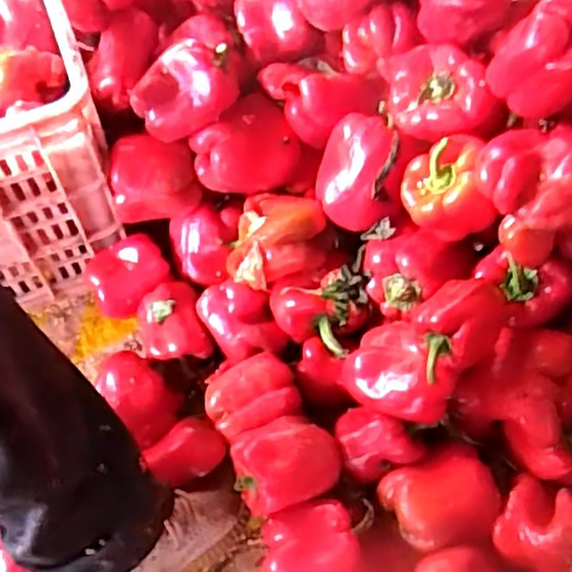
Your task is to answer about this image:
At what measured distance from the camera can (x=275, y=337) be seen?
30.14 inches

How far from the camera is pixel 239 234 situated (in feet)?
2.603

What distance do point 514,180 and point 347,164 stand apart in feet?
0.596

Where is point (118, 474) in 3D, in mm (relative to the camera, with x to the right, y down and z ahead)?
(-148, 166, 602)

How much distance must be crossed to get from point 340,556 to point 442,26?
0.497m

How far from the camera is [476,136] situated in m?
0.646

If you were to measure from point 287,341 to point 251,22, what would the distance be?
0.358 m

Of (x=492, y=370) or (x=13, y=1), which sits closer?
(x=492, y=370)

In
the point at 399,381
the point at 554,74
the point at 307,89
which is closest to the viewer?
the point at 554,74

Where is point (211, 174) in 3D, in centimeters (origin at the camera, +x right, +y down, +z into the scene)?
(-8.3, -12.3, 77.1)

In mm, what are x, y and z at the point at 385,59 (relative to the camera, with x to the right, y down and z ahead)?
(104, -235, 736)

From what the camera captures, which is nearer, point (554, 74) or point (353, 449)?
point (554, 74)

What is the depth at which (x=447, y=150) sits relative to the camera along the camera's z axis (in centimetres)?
63.8

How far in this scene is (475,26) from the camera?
651 millimetres

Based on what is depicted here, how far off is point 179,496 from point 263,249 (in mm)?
259

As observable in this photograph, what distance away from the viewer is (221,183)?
0.774 m

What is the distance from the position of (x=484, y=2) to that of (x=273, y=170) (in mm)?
267

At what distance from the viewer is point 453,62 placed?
2.130 ft

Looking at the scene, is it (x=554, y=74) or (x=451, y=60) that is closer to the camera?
(x=554, y=74)

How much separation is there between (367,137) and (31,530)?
462 millimetres

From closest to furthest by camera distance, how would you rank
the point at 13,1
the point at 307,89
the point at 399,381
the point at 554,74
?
the point at 554,74 < the point at 399,381 < the point at 307,89 < the point at 13,1

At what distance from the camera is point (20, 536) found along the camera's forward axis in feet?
1.791

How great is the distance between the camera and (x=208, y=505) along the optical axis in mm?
667
